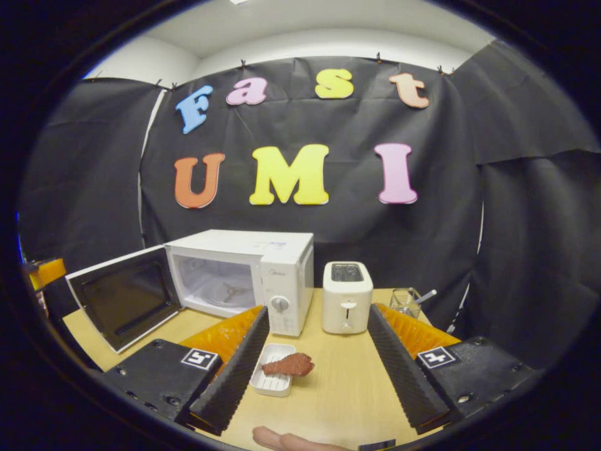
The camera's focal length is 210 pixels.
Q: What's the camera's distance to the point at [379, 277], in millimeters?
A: The camera is 781mm from the point at [379, 277].
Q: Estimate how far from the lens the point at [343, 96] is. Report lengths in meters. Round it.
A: 0.76m or so.
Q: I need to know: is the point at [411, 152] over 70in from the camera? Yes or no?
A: no
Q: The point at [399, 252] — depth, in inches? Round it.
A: Approximately 30in.
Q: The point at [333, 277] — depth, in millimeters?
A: The depth is 504mm.
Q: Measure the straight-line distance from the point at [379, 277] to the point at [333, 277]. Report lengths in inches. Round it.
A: Somewhere around 15in.
